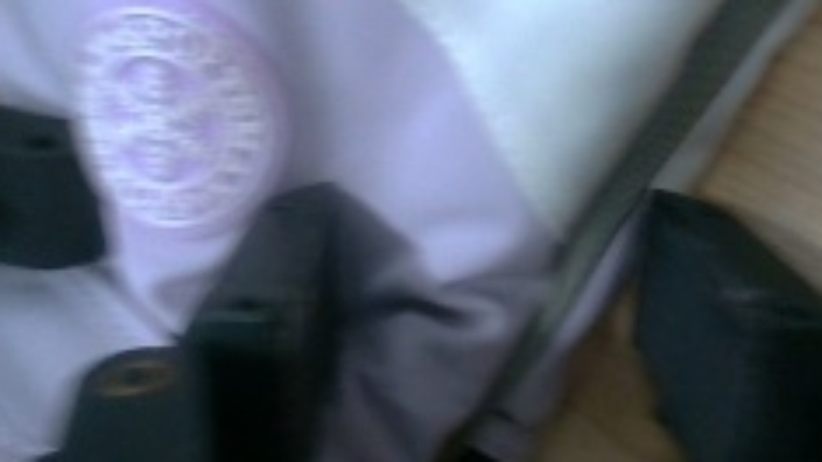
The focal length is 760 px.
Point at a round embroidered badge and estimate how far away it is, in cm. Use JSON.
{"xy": [183, 120], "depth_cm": 9.0}
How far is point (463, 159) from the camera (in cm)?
8.8
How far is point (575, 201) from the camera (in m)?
0.09
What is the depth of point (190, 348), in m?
0.07
